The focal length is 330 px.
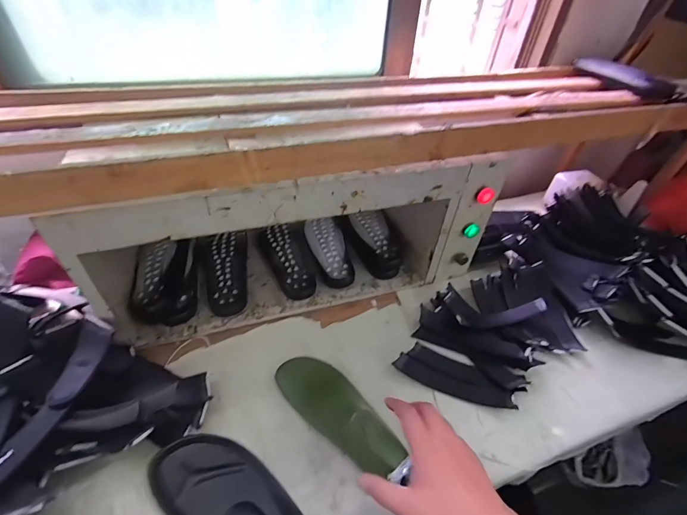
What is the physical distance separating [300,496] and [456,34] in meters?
1.40

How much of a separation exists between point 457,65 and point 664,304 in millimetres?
954

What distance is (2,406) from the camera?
1.298ft

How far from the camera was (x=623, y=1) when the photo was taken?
79.5 cm

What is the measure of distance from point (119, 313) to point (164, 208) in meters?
0.23

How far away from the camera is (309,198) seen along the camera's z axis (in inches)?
18.70

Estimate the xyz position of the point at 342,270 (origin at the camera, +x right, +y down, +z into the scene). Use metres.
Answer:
(-0.002, 0.026, 0.675)

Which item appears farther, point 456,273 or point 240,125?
point 456,273

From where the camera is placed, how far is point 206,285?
0.65 m

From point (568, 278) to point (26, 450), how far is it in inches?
34.24

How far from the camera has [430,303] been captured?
64.2 cm

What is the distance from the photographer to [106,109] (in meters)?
0.44

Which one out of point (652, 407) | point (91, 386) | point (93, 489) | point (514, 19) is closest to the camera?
point (93, 489)

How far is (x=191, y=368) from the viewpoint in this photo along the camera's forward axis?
20.57 inches

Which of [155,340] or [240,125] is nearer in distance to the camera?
[240,125]

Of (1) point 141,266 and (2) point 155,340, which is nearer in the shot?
(2) point 155,340

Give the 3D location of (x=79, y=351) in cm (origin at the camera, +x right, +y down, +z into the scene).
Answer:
(-37.2, 13.3, 46.6)

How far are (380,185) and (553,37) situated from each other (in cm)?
69.6

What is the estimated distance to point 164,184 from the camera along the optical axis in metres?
0.37

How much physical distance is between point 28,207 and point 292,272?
40.7 cm

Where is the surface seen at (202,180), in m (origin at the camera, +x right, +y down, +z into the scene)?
(-0.161, -0.088, 0.377)

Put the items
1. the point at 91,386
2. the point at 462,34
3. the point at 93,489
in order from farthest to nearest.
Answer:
the point at 462,34
the point at 91,386
the point at 93,489

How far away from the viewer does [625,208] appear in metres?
0.83
